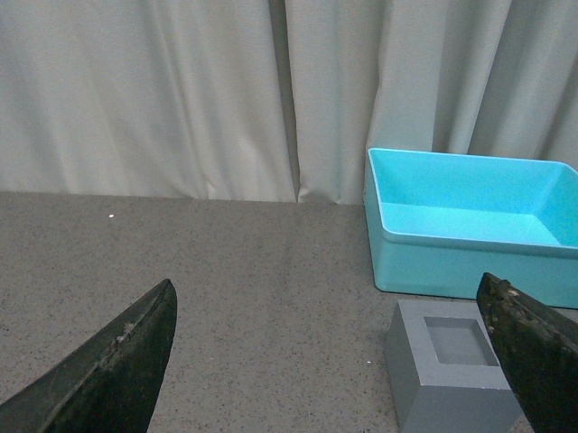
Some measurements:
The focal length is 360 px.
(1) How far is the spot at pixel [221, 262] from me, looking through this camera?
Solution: Maybe 51.8 centimetres.
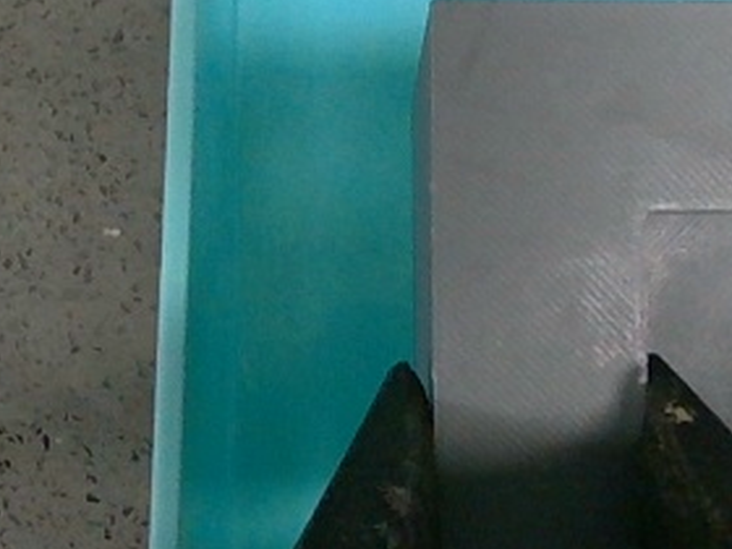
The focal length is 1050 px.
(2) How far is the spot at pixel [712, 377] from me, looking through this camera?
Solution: Maybe 10.3 centimetres.
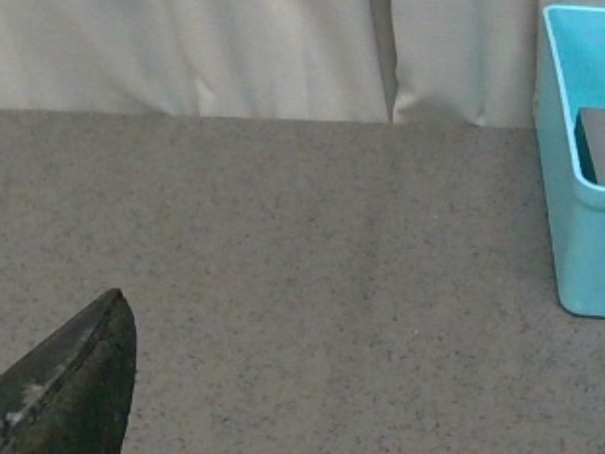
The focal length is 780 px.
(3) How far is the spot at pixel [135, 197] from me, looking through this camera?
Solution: Maybe 58.1 centimetres.
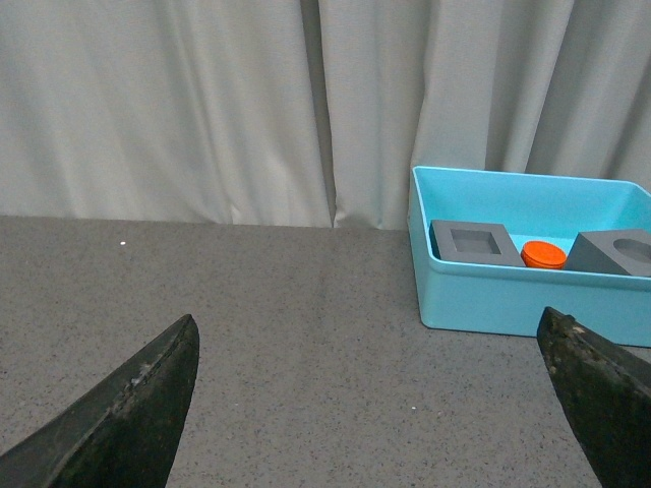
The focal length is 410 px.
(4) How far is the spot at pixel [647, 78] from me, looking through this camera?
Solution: Maybe 54.5 centimetres.
